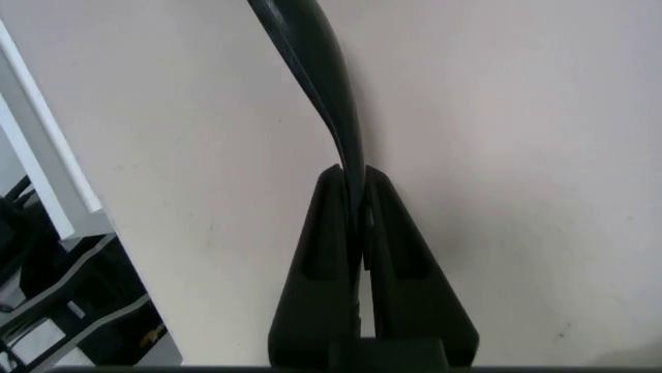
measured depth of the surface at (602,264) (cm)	13.9
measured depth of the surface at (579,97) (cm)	14.2
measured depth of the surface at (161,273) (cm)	13.7
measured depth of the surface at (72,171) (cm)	41.7
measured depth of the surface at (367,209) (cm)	10.6
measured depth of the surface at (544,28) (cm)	14.2
